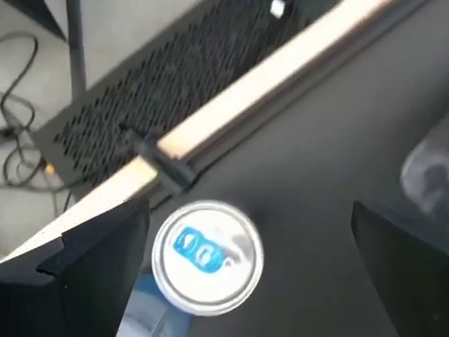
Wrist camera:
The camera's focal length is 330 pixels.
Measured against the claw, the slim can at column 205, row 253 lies left.
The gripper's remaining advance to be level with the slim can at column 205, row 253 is 31 millimetres.
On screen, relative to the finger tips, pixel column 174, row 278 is lower.
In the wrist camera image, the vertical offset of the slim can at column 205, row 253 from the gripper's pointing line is 38 millimetres down.
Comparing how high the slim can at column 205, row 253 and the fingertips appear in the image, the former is lower.
